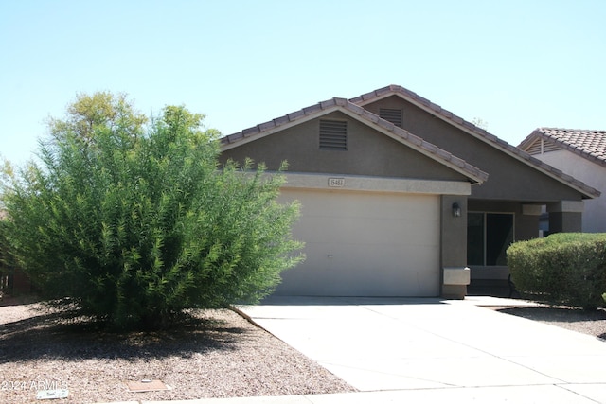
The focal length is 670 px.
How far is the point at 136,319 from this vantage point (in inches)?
360

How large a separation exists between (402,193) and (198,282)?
25.6 ft

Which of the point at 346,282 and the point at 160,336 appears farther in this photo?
the point at 346,282

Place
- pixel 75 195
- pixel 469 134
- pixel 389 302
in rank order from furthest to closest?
1. pixel 469 134
2. pixel 389 302
3. pixel 75 195

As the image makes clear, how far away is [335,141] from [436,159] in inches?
98.9

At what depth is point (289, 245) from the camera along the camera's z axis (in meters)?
10.5

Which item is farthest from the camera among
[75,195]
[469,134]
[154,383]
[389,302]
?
[469,134]

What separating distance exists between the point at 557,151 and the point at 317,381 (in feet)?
63.9

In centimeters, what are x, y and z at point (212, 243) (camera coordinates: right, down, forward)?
(-127, 58, 941)

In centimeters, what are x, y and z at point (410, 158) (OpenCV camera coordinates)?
(258, -104, 1609)

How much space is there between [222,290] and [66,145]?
3.06 metres

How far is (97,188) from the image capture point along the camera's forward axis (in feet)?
29.9

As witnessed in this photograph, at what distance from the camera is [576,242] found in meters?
13.9

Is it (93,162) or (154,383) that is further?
(93,162)

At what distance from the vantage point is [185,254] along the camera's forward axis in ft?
28.8

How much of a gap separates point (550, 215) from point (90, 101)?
19640 mm

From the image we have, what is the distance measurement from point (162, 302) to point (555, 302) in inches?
356

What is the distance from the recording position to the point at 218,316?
11.9 meters

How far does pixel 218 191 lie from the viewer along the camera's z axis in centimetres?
984

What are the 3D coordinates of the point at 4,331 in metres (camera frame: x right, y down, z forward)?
(-4.56, 1.98, 10.26)

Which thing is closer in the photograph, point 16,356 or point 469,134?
point 16,356

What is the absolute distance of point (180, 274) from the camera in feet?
29.6

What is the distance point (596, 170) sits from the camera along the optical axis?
22.1m
